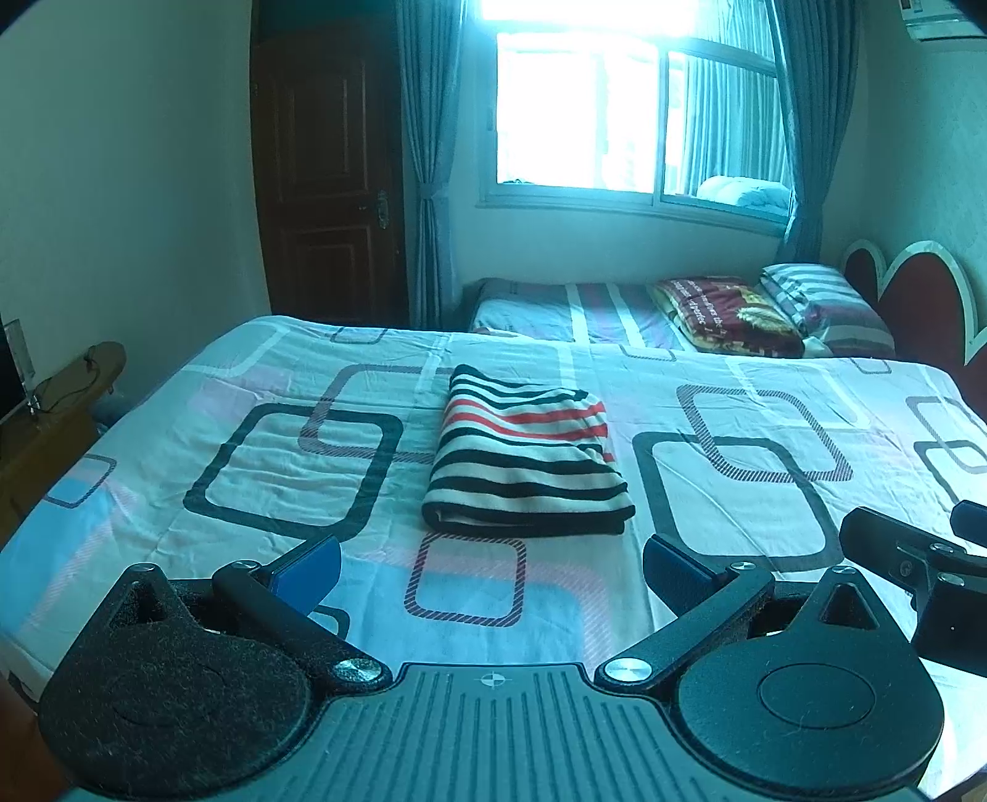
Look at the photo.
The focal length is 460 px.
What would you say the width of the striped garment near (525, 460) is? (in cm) 22.2 cm
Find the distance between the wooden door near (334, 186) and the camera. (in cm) 198.6 cm
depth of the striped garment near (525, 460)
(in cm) 51.5 cm
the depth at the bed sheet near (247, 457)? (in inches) 22.1 in
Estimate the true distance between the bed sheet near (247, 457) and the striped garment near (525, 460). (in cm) 37.3 cm
